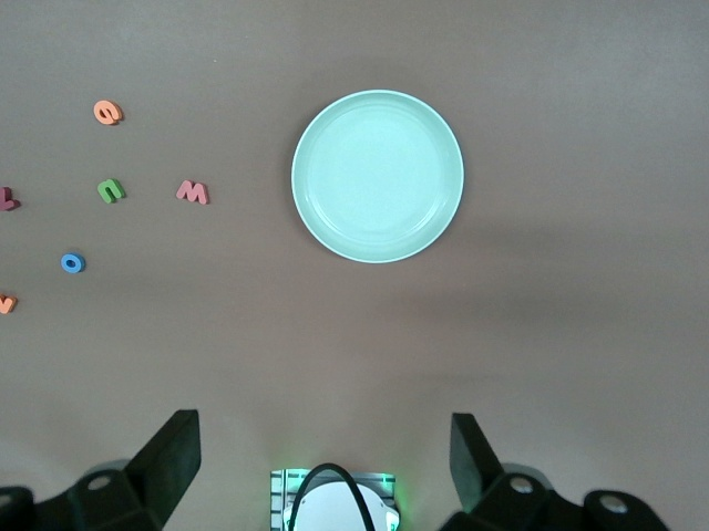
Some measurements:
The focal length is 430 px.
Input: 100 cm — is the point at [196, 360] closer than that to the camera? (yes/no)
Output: Yes
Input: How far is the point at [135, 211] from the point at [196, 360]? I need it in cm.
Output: 21.8 cm
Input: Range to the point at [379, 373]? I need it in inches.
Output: 24.1 in
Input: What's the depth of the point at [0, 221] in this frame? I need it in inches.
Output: 20.7 in
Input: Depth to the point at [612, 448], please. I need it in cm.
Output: 67.0 cm
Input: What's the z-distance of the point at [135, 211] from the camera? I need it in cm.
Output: 52.5 cm
